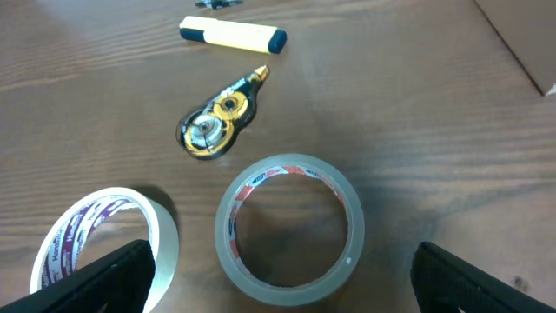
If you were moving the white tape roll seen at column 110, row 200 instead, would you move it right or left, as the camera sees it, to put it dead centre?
right
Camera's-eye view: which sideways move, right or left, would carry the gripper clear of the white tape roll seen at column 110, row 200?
right
